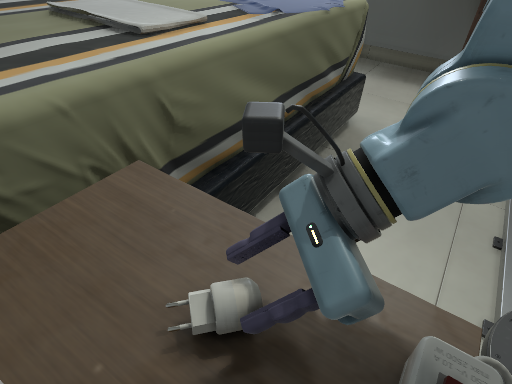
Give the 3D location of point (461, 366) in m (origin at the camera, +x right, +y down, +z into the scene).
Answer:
(0.142, 0.120, 0.229)

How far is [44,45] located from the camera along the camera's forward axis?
749 mm

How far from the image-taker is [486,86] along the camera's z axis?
0.177m

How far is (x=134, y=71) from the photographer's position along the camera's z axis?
0.667 metres

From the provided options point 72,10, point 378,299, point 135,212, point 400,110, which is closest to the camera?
point 378,299

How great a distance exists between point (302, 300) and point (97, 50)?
0.752 m

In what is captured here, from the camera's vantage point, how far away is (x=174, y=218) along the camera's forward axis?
1.275ft

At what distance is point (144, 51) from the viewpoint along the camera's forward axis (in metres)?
0.757

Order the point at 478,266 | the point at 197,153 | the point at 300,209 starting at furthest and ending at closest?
the point at 478,266 > the point at 197,153 > the point at 300,209

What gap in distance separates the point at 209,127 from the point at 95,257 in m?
0.608

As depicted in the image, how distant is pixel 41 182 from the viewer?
0.562 m

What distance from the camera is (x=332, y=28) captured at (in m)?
1.351

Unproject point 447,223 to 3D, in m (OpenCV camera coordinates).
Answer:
(0.753, 0.124, 1.304)

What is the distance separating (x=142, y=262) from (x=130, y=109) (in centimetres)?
43.4

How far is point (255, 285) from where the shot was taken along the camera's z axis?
0.276 meters

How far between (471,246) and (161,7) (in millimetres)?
1355

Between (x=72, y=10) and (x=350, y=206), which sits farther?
(x=72, y=10)

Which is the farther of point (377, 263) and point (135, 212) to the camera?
point (377, 263)

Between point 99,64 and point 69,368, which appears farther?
point 99,64

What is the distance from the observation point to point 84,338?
271mm

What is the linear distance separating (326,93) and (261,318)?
4.854 ft

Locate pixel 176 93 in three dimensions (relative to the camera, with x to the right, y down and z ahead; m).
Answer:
(-0.181, -0.225, 0.756)

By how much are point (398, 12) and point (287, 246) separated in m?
3.067
